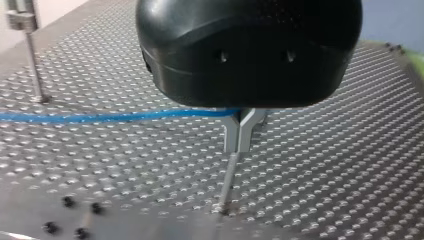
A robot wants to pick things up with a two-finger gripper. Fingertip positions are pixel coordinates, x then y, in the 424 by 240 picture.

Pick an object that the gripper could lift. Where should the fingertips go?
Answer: [[127, 113], [128, 127]]

